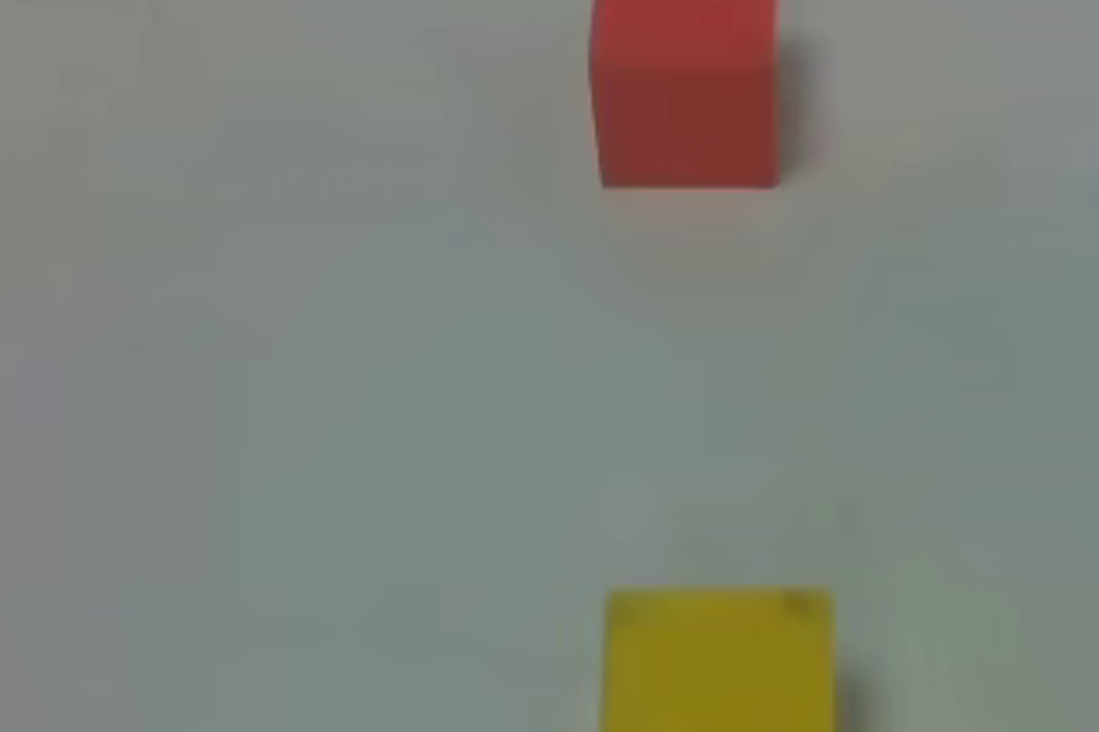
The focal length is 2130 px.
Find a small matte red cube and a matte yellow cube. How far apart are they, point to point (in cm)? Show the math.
Small matte red cube: pixel (687, 1), depth ≈ 45.6 cm
Matte yellow cube: pixel (719, 702), depth ≈ 35.7 cm
Difference in the image plane ≈ 14.2 cm
Depth difference = 45.6 - 35.7 = 9.9 cm
Straight-line distance = sqrt(difference in the image plane^2 + depth difference^2) = sqrt(14.2^2 + 9.9^2) = 17.3 cm
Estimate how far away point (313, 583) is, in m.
0.421
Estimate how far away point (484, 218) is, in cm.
47.8
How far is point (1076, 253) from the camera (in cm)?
46.6
